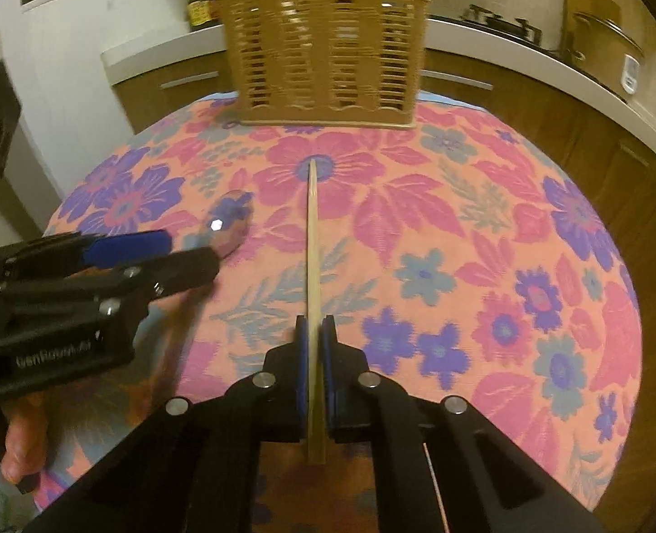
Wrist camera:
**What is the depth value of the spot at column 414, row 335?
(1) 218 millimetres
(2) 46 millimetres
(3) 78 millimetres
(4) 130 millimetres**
4

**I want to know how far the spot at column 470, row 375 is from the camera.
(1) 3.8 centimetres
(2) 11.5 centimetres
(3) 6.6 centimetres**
2

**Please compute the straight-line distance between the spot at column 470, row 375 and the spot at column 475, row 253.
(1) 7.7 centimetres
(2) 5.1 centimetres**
1

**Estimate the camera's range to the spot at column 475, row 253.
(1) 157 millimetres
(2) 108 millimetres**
1

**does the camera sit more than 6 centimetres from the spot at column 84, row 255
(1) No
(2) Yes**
2

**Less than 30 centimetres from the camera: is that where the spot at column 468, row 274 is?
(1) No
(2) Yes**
2

